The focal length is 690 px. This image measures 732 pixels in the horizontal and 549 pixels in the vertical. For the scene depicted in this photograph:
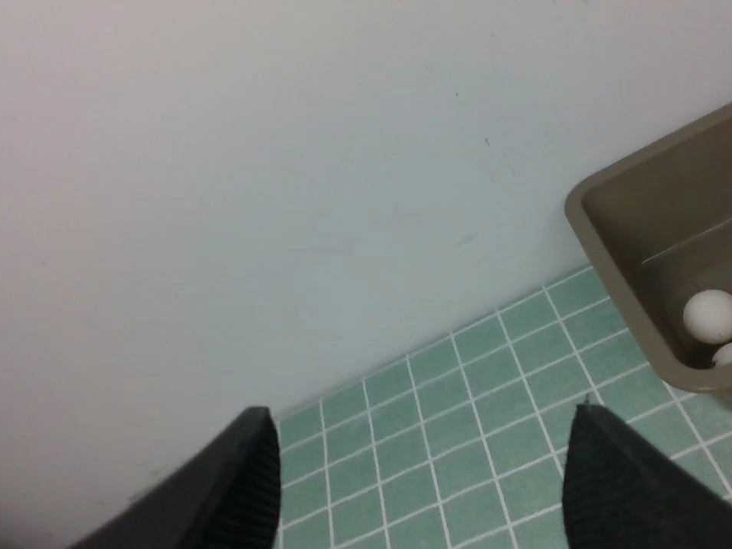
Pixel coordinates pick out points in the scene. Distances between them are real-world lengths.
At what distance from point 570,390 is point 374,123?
257 millimetres

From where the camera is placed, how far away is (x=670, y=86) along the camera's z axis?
50.6cm

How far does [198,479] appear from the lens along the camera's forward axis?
9.1 centimetres

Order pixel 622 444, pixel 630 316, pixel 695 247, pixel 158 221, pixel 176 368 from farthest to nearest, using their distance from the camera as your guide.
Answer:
1. pixel 176 368
2. pixel 695 247
3. pixel 158 221
4. pixel 630 316
5. pixel 622 444

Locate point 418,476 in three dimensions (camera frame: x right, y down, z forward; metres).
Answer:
(0.043, 0.165, 0.557)

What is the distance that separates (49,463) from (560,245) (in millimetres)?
525

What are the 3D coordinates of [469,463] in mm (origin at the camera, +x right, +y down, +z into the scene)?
(82, 150, 540)

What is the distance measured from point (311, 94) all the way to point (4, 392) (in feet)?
1.244

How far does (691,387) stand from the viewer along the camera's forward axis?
0.389 meters

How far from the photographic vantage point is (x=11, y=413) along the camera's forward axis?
2.071ft

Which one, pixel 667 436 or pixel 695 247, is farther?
pixel 695 247

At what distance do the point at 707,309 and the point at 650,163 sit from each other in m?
0.119

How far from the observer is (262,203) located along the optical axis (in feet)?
1.713

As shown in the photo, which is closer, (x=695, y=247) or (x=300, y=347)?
(x=695, y=247)

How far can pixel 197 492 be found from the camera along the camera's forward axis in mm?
87

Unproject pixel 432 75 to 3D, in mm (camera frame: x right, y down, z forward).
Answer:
(46, -137, 475)

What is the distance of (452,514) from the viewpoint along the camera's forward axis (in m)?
0.519

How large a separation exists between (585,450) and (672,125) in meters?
0.493

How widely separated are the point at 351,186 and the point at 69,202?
7.84 inches

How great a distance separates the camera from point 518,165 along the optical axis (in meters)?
0.532

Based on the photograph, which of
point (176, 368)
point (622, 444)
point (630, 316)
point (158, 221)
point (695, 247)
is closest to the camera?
point (622, 444)

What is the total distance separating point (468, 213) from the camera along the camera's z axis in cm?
55.5
